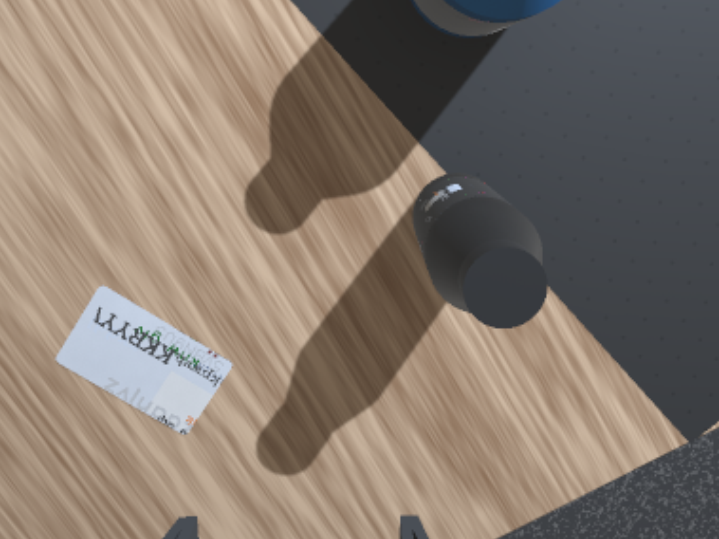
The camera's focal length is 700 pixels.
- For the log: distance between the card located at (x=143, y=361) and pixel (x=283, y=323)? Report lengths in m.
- They're about 0.083 meters apart.
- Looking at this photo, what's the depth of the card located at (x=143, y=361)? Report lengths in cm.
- About 40.6 centimeters from the camera.
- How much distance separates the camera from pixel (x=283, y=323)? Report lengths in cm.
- About 40.1 centimeters.
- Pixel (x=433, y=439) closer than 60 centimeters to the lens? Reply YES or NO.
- YES
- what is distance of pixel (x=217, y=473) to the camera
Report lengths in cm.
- It's about 42.5 centimeters away.
